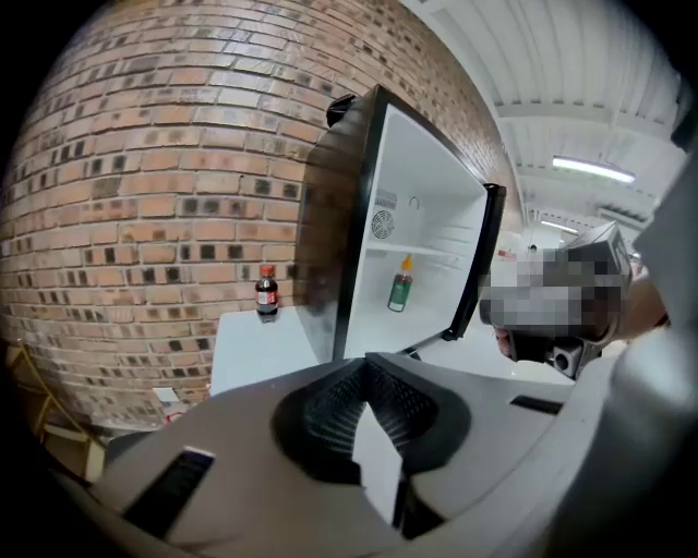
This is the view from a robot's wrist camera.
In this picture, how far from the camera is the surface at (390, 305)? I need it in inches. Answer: 19.5 in
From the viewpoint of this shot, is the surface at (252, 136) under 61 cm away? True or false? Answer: true
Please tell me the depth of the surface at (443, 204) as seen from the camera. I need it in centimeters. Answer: 46.9 cm
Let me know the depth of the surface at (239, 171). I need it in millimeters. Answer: 321 mm
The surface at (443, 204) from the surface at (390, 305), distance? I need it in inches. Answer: 14.3 in
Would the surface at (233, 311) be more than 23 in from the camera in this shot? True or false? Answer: false
